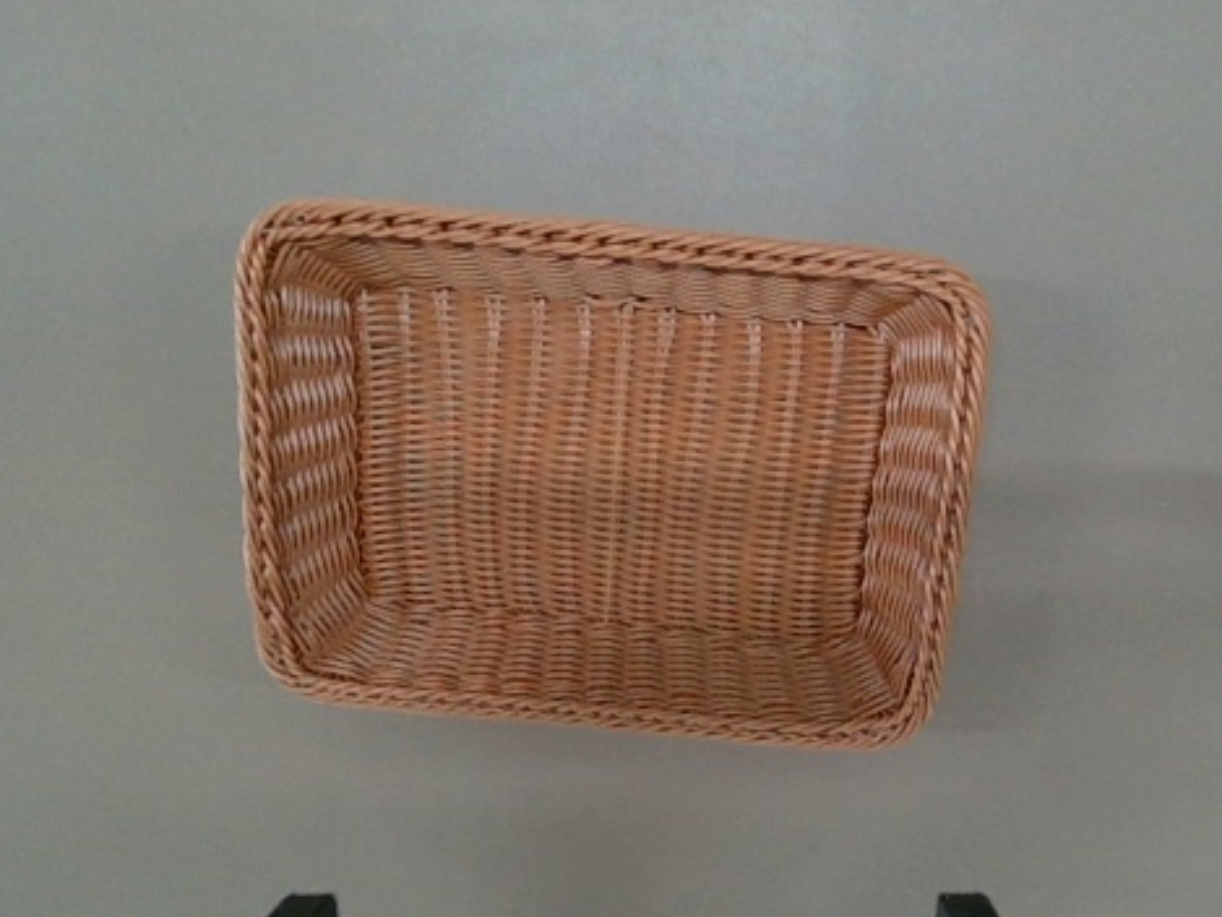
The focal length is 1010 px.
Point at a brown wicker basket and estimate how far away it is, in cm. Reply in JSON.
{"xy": [582, 472], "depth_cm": 54.2}
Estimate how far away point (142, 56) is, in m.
0.490
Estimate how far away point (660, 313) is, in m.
0.517
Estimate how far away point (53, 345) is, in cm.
52.9
